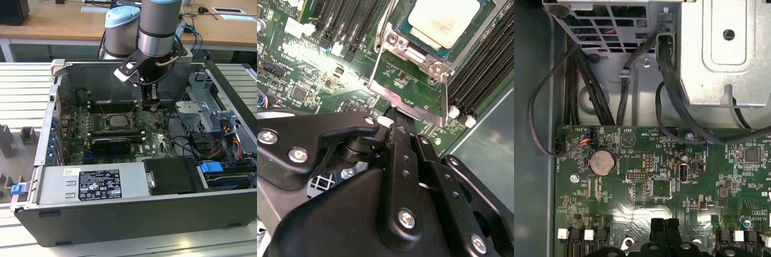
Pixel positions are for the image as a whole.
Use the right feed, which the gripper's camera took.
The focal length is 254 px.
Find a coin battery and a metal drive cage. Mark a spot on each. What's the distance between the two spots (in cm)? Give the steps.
Coin battery: at (602, 161), depth ≈ 20.3 cm
Metal drive cage: at (728, 39), depth ≈ 12.8 cm
Offset across the image ≈ 10.6 cm
Depth offset = 20.3 - 12.8 = 7.5 cm
Distance = √(offset across the image² + depth offset²) = √(10.6² + 7.5²) = 13.0 cm
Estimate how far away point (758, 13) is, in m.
0.127
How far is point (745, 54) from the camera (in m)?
0.127
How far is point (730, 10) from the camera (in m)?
0.127
